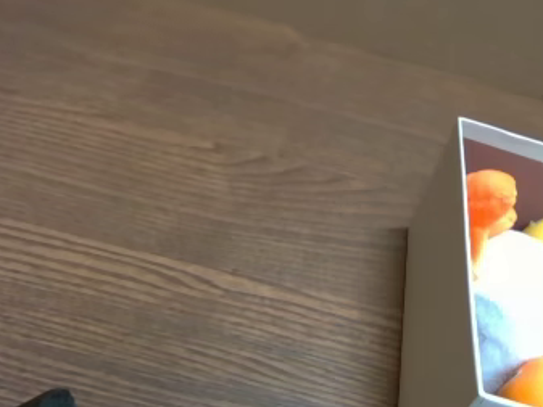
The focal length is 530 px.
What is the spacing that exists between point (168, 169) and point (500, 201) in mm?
219

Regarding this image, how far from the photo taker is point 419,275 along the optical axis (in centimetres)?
29.4

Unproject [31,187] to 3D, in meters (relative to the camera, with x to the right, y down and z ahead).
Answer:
(-0.143, -0.009, 0.335)

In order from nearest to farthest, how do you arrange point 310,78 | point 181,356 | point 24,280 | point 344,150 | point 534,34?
point 181,356
point 24,280
point 344,150
point 310,78
point 534,34

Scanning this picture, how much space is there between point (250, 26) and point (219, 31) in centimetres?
4.2

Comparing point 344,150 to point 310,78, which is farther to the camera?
point 310,78

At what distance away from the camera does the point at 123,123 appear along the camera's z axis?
0.40 meters

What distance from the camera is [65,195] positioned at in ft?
1.10

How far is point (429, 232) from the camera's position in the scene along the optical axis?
0.976ft

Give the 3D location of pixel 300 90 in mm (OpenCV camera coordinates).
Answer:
(28, -103, 488)

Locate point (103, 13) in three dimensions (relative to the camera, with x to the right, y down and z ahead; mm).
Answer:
(-157, -181, 531)

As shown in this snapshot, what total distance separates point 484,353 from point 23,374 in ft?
0.70

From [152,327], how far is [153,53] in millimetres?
296

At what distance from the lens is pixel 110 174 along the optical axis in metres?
0.35

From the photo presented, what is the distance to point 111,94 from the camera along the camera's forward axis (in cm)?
42.8

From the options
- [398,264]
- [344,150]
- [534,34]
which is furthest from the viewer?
[534,34]

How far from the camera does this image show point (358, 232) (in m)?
0.35

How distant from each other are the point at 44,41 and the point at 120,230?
0.24m

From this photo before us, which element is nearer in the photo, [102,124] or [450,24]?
[102,124]

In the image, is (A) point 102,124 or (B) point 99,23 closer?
(A) point 102,124

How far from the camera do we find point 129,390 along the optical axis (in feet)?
0.80

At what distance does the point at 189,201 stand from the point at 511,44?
1.363 ft

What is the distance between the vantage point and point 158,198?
0.34 metres
